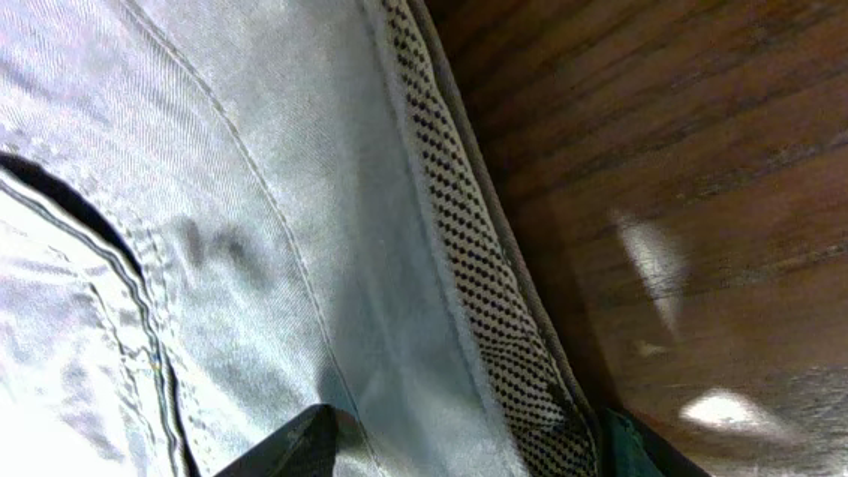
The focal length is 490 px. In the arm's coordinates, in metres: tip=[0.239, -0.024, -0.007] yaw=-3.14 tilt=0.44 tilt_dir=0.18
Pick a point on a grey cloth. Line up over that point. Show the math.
Grey cloth: at (204, 110)
Spot straight below the gripper: (474, 446)
Offset right in the image ≈ -0.056 m
Offset up in the image ≈ 0.059 m
Image right, in the arm's axes = (cos(yaw), sin(yaw)) = (cos(-3.14), sin(-3.14)) = (-1.000, -0.002)
Image up, in the arm's axes = (-sin(yaw), cos(yaw)) = (0.002, -1.000)
Move = offset right × image right + offset up × image up = -0.056 × (-1.000, -0.002) + 0.059 × (0.002, -1.000) = (0.056, -0.059) m
Target = tip + move = (0.239, -0.024) + (0.056, -0.059) = (0.295, -0.083) m
Distance to move = √(0.056² + (-0.059)²) = 0.081 m
Lined up already (within 0.02 m)? 0.081 ≥ 0.02, so no
